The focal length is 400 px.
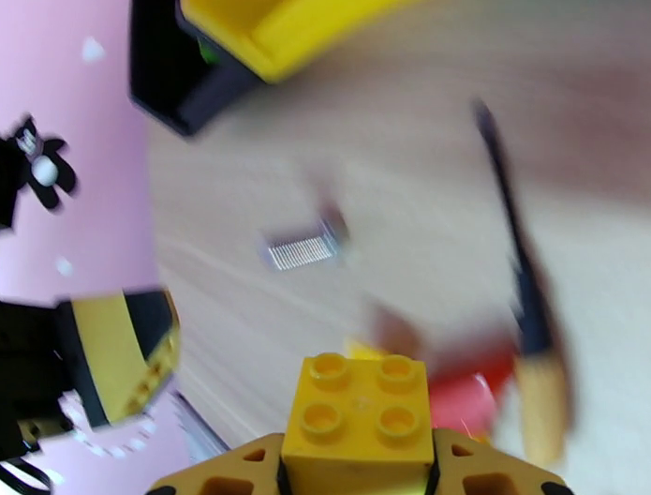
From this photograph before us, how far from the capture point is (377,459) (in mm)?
68

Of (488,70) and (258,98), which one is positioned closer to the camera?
(488,70)

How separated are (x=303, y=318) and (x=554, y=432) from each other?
0.182 m

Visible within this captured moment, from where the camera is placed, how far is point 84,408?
0.449ft

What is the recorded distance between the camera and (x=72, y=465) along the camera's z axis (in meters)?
0.498

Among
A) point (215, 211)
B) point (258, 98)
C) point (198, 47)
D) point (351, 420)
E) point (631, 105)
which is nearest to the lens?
point (351, 420)

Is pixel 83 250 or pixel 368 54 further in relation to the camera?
pixel 83 250

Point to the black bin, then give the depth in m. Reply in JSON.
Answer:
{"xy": [171, 82], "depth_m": 0.276}

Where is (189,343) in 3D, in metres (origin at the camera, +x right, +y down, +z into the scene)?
(-0.176, 0.122, 0.475)

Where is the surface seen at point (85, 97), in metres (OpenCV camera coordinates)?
(-0.337, -0.207, 0.435)

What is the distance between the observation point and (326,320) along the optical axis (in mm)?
252

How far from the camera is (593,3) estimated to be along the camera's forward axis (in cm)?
9.9

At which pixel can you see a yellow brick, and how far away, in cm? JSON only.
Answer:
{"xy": [359, 415], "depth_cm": 7.8}

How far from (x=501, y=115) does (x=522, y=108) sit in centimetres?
1.0

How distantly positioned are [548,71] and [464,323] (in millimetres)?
120

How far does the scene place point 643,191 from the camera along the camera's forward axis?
0.105m

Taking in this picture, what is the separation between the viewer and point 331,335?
25.3 centimetres

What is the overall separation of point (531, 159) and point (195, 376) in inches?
19.19

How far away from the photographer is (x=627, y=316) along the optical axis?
11.6 cm
